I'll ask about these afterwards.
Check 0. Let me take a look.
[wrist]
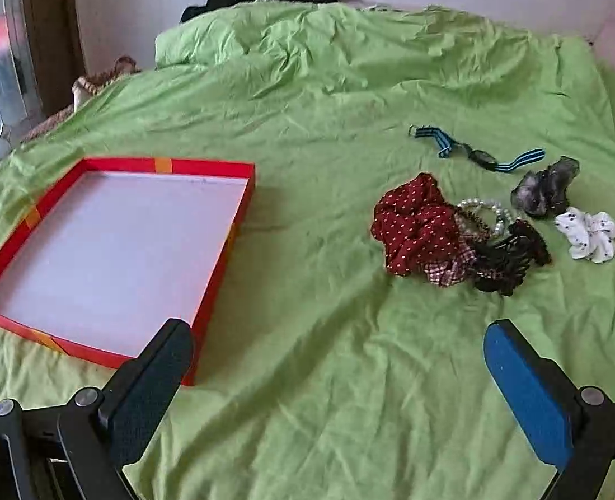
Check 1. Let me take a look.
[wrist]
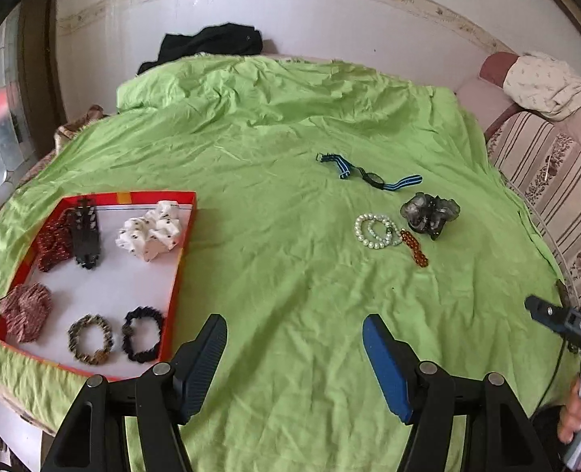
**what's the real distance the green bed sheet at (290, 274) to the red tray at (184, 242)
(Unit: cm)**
About 13.0cm

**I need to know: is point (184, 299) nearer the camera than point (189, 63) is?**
Yes

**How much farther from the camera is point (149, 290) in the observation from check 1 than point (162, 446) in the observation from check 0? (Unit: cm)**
4.9cm

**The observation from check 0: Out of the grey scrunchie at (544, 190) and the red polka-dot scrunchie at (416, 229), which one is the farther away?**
The grey scrunchie

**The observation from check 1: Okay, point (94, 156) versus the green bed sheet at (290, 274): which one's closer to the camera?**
The green bed sheet at (290, 274)

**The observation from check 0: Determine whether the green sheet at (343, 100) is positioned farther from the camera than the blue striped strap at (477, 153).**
Yes

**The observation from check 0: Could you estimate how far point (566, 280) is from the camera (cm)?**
About 27.7cm

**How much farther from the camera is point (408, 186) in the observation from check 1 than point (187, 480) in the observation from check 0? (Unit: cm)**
29.9cm

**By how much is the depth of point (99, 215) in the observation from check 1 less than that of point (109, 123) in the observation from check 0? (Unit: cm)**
24.5cm

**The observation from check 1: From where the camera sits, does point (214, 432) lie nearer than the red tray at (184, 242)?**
Yes

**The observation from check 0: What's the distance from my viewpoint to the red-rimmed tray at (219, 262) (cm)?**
About 28.0cm

